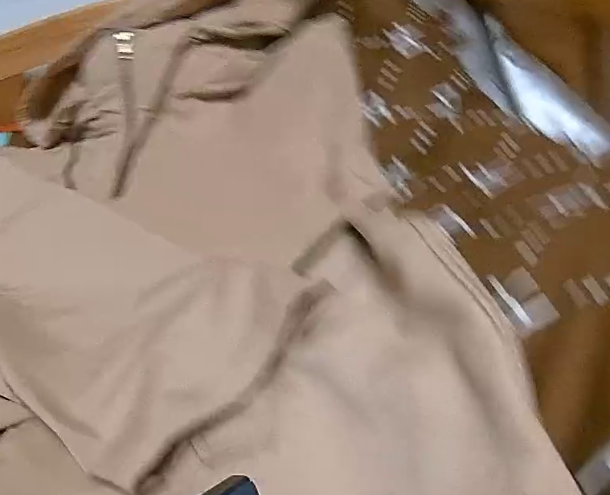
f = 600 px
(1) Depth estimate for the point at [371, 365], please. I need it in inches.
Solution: 9.7 in.
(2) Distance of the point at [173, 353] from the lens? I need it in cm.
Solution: 33.8 cm.
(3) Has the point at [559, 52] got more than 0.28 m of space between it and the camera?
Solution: Yes.
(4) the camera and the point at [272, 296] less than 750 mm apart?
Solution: Yes.
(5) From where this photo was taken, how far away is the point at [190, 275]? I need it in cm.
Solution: 40.8 cm.
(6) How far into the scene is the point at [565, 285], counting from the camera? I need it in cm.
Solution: 20.9 cm.
